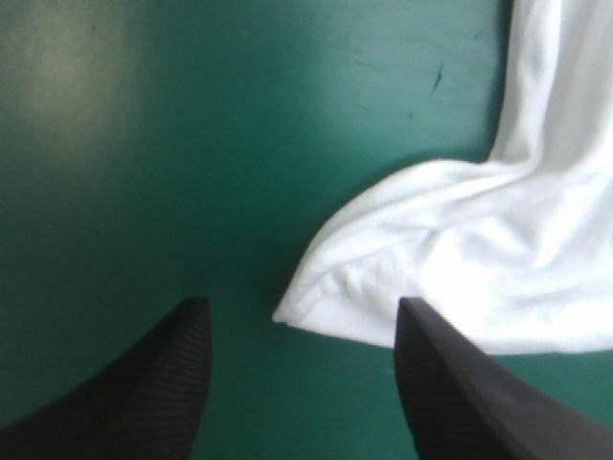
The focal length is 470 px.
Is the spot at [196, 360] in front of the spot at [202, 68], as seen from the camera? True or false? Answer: true
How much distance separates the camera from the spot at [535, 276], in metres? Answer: Approximately 0.152 m.
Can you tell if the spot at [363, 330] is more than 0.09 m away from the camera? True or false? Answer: true
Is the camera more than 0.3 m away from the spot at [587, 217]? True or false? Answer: false
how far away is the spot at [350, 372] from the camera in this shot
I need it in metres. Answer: Somewhere near 0.163 m.
